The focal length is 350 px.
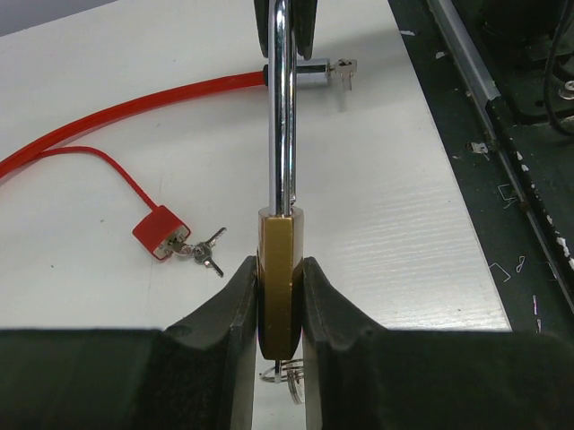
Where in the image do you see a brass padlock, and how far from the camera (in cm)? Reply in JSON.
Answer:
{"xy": [279, 269], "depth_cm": 10.6}

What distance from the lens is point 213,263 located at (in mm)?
261

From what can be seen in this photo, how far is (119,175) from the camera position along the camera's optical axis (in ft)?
1.076

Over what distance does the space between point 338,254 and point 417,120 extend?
13.0cm

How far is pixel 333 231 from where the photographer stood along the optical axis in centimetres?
25.3

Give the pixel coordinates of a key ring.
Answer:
[289,372]

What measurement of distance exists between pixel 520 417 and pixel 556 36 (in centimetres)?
33.7

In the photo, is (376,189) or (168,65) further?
(168,65)

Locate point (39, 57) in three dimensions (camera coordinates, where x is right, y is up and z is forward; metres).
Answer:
(-0.334, 0.218, 0.461)

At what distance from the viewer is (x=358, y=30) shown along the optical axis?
1.129 ft

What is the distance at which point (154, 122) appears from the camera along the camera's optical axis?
0.351 metres

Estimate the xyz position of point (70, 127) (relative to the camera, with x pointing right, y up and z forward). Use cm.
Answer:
(-22.8, 9.7, 35.9)

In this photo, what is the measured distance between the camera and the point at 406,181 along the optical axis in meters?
0.258

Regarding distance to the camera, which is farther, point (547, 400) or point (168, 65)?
point (168, 65)

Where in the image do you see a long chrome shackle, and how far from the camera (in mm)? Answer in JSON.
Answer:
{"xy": [282, 116], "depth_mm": 113}

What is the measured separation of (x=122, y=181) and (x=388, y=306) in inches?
10.18

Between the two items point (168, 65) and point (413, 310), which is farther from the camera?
point (168, 65)

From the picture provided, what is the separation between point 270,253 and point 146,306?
0.629 feet

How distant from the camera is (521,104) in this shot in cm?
25.5

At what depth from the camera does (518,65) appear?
27.1 cm
